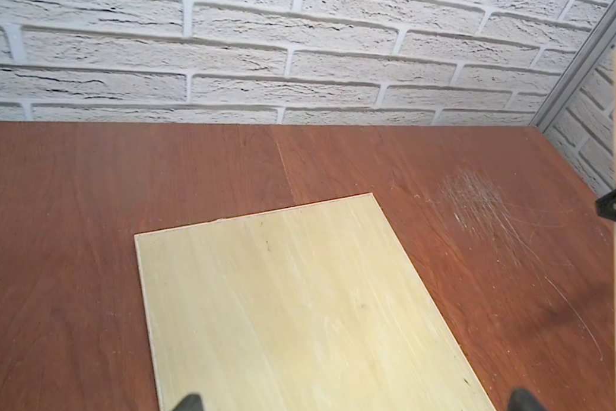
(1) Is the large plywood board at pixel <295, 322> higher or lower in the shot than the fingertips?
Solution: Higher.
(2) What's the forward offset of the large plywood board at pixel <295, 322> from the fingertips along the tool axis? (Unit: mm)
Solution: 244mm.
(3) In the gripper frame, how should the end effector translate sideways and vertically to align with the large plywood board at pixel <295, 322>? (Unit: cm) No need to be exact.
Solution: 7cm to the left / 23cm down.
